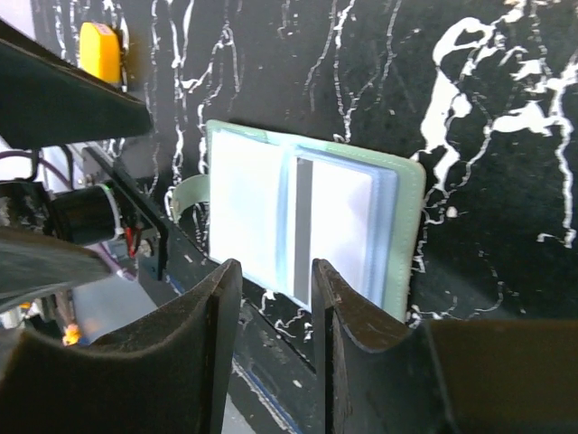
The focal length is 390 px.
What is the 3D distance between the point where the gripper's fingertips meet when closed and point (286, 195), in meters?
0.080

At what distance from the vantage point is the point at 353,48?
180 mm

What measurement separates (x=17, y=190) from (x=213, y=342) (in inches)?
13.65

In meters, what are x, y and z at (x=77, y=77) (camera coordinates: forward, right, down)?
(0.169, -0.091, -0.060)

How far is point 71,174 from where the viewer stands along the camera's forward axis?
511 millimetres

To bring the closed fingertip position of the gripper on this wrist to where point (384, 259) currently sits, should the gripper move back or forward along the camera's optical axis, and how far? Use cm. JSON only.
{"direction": "forward", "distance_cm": 3.4}

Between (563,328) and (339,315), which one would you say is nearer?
(563,328)

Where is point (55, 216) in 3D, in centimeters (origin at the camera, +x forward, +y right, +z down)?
(38.1, -22.7, 0.0)

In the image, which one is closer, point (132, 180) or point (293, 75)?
point (293, 75)

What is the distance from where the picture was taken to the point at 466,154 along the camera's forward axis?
6.08 inches

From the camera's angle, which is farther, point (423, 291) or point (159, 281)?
point (159, 281)

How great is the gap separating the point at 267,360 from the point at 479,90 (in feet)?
0.787

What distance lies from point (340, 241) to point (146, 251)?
27.2 cm

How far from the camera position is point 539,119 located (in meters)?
0.134

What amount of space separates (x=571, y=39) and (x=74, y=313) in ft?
2.917

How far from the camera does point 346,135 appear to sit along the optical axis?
0.195m

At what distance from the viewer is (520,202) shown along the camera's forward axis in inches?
5.68

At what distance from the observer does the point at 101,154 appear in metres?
0.462

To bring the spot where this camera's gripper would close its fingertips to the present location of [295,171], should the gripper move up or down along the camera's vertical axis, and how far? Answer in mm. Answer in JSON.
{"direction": "up", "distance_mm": 44}

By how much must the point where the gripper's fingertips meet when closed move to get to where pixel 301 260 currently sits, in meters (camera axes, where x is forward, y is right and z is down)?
(0.075, 0.013, 0.006)

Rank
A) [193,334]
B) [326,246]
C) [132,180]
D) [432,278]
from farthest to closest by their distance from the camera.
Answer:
[132,180]
[326,246]
[432,278]
[193,334]

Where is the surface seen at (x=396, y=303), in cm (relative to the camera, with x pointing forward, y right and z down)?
(18.8, 5.2, 4.2)

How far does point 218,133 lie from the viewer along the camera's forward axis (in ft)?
0.820

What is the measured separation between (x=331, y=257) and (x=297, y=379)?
0.399 ft

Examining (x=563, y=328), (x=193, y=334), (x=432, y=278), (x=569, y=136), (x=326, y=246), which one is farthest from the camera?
(x=326, y=246)

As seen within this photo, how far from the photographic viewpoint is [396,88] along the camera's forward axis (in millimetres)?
170

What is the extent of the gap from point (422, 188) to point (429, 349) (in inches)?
5.38
